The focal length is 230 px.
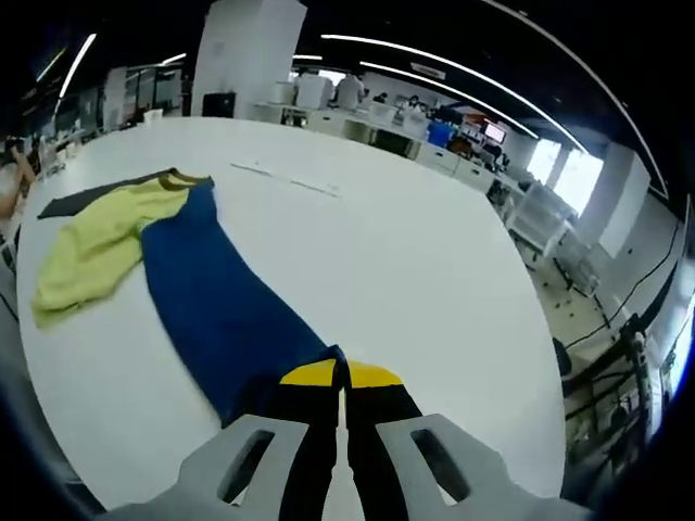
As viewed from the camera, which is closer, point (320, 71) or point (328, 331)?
point (328, 331)

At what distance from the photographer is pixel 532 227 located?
1454 millimetres

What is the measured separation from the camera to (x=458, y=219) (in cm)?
50.1

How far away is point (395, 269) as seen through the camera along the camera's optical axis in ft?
0.98

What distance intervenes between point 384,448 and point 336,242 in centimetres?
28.1

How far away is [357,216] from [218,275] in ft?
0.80

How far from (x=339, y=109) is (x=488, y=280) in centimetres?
296.2

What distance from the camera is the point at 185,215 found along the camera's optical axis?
27.4cm

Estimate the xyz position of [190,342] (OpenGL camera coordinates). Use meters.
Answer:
(-0.132, -0.070, -0.158)

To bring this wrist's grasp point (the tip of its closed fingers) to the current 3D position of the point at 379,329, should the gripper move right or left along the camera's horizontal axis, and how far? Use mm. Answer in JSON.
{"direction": "right", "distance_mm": 25}

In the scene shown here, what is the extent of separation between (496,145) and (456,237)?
4633 millimetres

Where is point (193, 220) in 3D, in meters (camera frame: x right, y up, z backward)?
(-0.210, 0.057, -0.271)

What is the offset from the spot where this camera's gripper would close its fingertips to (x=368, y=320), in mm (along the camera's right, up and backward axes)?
(14, -4, -100)

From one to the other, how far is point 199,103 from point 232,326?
3.48 meters

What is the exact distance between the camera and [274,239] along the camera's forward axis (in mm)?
291

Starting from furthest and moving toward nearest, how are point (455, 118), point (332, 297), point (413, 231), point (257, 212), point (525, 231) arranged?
point (455, 118) > point (525, 231) > point (413, 231) > point (257, 212) > point (332, 297)

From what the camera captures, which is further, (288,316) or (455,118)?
(455,118)

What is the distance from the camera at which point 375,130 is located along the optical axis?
107.20 inches

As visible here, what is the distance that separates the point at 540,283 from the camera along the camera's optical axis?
179.9cm

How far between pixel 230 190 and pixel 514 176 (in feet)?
10.88

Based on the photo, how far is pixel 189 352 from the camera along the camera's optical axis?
15.1 centimetres

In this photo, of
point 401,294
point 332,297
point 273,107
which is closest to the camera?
point 332,297

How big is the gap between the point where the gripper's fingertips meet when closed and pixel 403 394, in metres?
0.06

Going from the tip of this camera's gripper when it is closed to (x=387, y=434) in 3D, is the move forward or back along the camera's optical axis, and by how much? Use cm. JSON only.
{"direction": "back", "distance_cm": 7.6}

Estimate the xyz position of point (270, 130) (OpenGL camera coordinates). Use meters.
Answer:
(-0.302, 0.548, -0.818)

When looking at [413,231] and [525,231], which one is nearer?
[413,231]

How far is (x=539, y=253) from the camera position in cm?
146.3
